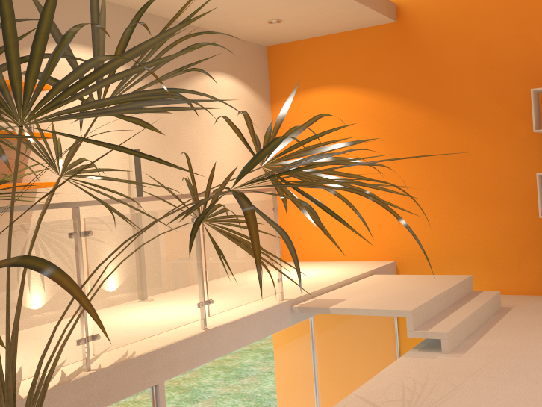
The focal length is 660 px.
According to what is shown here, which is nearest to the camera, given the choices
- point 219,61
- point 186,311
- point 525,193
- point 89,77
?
point 89,77

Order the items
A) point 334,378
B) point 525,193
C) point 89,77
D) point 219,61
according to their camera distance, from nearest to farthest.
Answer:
point 89,77, point 334,378, point 525,193, point 219,61

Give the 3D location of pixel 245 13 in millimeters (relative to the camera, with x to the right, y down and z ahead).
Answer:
(-240, -1840, 6384)

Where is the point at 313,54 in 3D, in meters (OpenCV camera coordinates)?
(0.50, -1.73, 7.61)

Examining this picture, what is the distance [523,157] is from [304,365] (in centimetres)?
301

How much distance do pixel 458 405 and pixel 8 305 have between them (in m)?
2.44

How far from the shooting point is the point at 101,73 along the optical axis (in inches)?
61.9

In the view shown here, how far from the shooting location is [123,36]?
6.63ft

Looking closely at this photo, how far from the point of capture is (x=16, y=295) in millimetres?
3214

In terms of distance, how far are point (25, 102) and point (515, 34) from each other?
5817 millimetres

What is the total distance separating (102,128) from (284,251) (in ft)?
10.00

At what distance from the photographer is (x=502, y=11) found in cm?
646

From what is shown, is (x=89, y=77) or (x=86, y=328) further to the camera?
(x=86, y=328)

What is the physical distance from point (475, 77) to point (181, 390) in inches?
172

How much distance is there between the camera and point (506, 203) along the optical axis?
655 cm

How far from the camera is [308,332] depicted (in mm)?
5593

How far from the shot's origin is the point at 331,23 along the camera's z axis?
22.9 feet

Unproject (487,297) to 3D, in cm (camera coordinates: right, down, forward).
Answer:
(191, 83, 577)

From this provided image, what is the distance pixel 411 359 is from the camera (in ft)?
14.9

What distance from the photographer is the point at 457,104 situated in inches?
266

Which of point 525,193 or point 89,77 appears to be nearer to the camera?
point 89,77

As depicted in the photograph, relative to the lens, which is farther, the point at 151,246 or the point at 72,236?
the point at 151,246

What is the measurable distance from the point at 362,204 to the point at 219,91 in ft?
6.57
